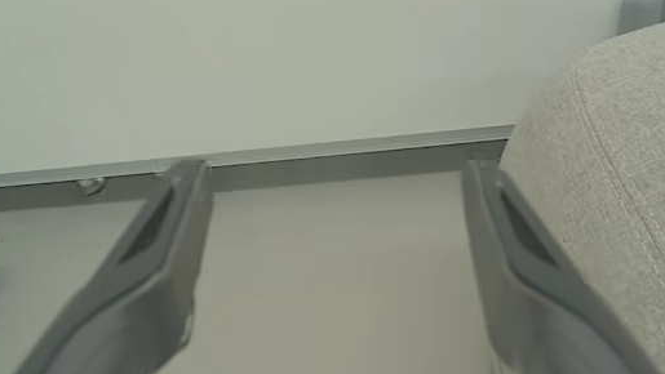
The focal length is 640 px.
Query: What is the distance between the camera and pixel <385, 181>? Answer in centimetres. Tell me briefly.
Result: The range from the camera to pixel <385, 181> is 78.7 cm.
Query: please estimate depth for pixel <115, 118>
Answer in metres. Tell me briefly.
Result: Pixel <115, 118> sits 0.708 m from the camera.
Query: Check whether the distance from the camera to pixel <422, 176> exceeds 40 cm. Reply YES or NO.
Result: YES.
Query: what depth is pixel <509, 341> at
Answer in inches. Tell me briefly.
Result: The depth of pixel <509, 341> is 3.5 in.
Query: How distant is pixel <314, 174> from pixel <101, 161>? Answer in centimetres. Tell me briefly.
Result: From pixel <101, 161> to pixel <314, 174> it is 26.1 cm.
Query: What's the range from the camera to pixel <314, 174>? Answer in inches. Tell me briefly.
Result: Pixel <314, 174> sits 31.9 in from the camera.
